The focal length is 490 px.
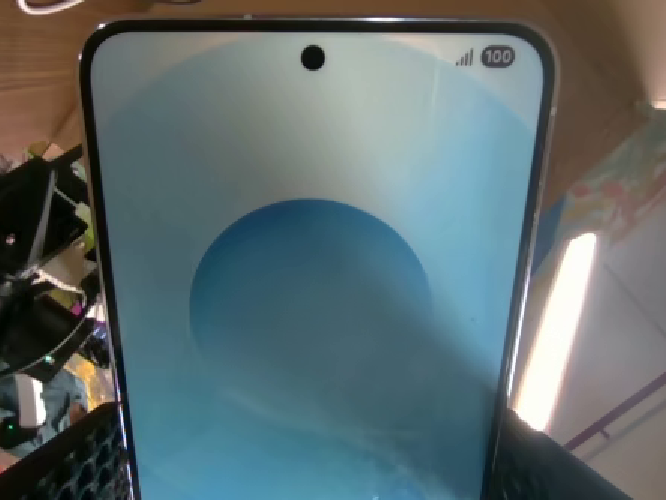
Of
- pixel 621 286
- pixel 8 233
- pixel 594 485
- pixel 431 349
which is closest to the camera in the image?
pixel 594 485

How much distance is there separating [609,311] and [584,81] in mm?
2586

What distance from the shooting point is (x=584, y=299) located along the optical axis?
3184 mm

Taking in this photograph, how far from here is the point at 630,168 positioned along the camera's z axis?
314.6 cm

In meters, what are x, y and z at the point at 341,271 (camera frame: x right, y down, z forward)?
(0.001, 0.003, 0.080)

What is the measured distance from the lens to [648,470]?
9.020 feet

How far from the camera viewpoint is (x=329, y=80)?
73mm

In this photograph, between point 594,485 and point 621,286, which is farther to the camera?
point 621,286

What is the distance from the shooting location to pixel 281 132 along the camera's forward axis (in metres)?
0.07

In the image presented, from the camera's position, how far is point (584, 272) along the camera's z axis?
305.5cm

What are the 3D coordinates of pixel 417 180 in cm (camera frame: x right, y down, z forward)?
(1.3, -1.1, 7.7)

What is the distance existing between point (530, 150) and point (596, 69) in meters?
0.98

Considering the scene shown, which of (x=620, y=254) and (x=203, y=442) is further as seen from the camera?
(x=620, y=254)

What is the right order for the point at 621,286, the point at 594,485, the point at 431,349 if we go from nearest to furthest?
the point at 594,485 → the point at 431,349 → the point at 621,286

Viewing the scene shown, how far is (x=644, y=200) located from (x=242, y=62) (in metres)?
3.54

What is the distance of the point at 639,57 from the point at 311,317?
1.00 m

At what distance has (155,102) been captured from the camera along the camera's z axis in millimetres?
73

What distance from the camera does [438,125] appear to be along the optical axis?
0.244ft

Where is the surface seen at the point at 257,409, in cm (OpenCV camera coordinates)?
(-1.4, 2.9, 8.8)

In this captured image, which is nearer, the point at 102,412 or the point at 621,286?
the point at 102,412

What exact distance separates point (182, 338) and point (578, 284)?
10.857 ft

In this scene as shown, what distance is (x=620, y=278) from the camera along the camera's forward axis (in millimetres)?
3052

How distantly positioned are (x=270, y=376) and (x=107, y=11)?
0.77m
